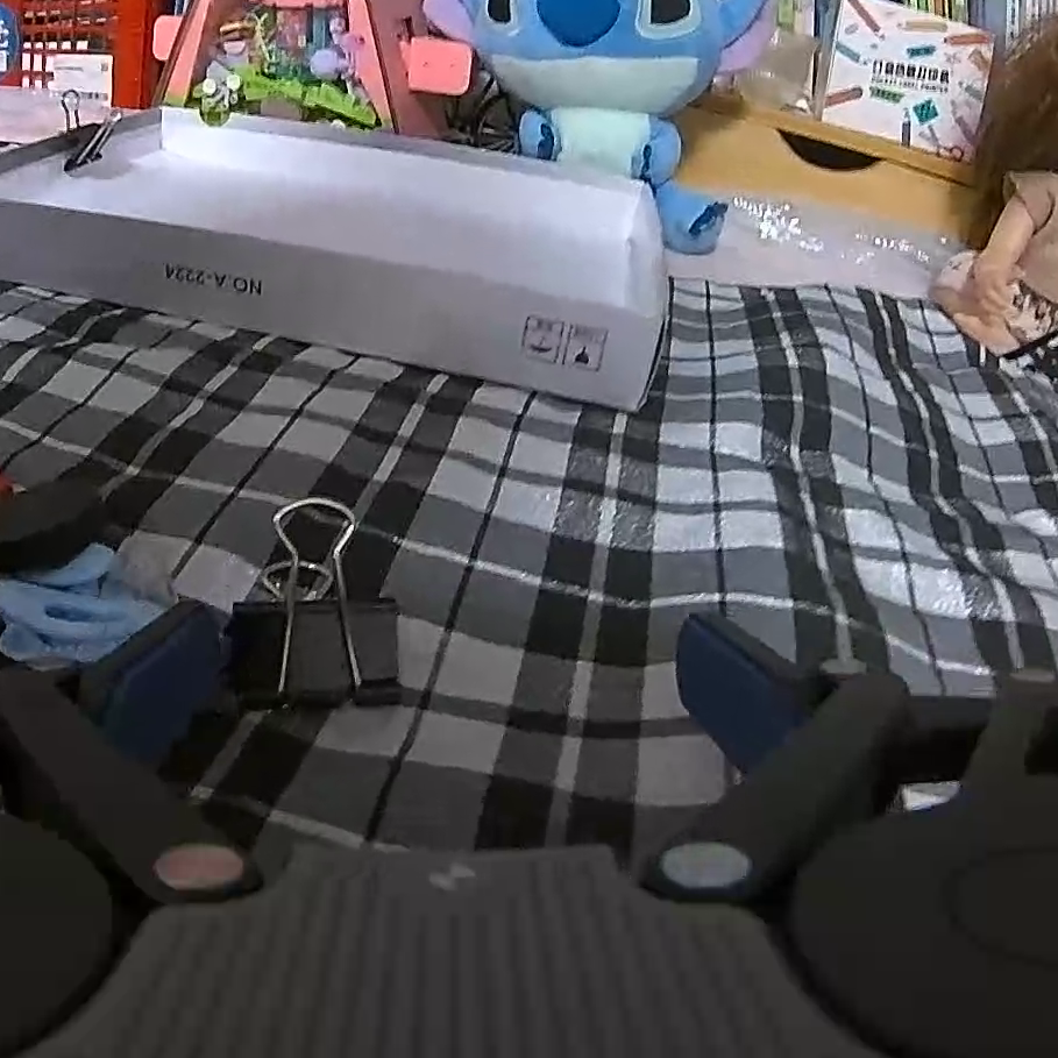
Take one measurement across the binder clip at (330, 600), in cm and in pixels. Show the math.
Actual size ≈ 3.2 cm
Endpoints: (239, 604), (389, 599)
Size in pixels = √((389 − 239)² + (604 − 599)²) = 150 px
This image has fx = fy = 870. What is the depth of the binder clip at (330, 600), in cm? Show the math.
Depth = focal length × actual size ÷ size in pixels = 870 × 3.2 ÷ 150 = 18.6 cm
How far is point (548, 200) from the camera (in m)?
0.470
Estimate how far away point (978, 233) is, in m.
0.497
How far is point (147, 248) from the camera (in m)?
0.287
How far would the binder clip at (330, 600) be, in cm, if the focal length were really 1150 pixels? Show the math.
Depth = focal length × actual size ÷ size in pixels = 1150 × 3.2 ÷ 150 = 24.5 cm
